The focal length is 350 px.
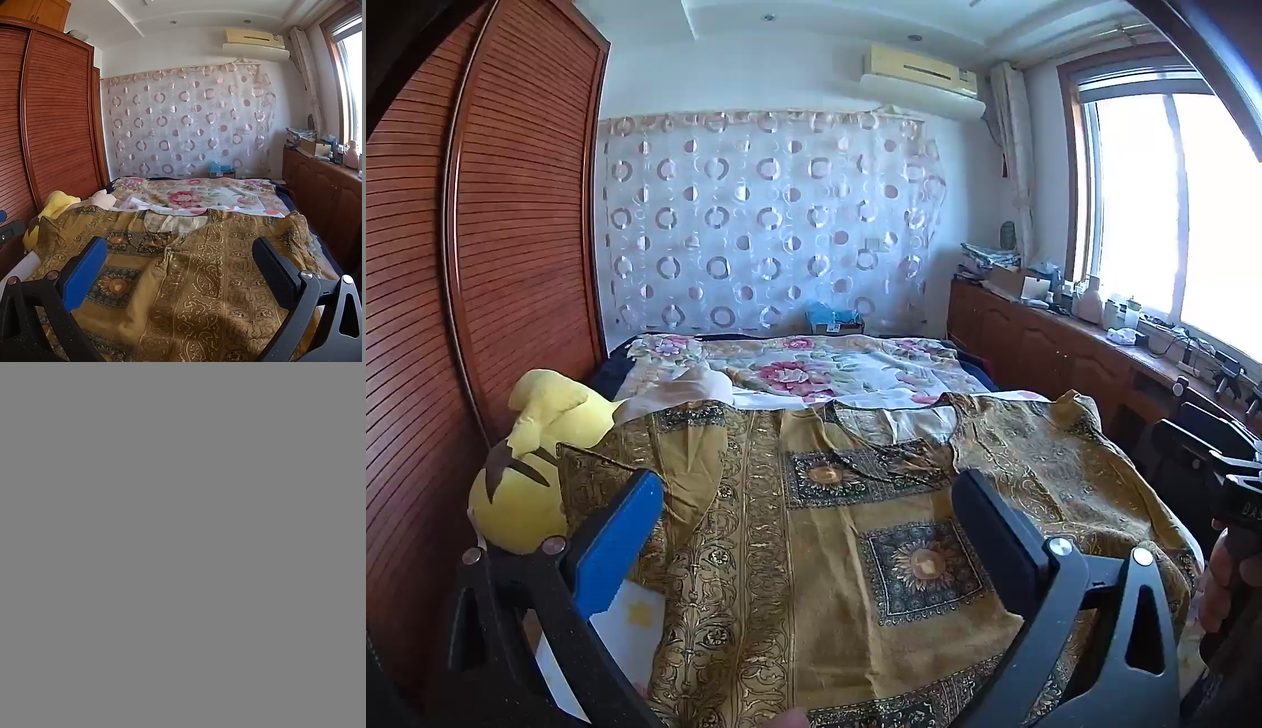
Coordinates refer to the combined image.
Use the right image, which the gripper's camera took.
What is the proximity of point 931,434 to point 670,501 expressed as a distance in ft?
1.016

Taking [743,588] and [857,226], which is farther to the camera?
[857,226]

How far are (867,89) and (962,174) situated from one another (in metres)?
0.862

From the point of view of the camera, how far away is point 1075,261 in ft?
4.744

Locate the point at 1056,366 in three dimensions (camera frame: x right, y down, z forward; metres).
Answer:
(1.160, -0.044, 1.285)

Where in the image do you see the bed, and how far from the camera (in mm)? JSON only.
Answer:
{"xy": [792, 369], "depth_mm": 1240}

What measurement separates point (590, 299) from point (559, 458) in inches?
40.56

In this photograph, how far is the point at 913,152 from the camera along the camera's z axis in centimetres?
179.3

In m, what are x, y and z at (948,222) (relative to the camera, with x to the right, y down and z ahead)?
(0.964, -1.038, 2.018)

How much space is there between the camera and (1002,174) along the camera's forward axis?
73.20 inches

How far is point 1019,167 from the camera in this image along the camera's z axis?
1562 millimetres

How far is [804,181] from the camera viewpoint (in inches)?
71.98

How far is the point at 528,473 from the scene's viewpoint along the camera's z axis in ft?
1.263

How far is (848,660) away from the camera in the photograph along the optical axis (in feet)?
0.540

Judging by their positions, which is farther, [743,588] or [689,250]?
[689,250]

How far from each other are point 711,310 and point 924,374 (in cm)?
138.3

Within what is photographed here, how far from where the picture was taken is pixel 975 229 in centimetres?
206.1

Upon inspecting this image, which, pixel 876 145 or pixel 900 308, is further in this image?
pixel 900 308
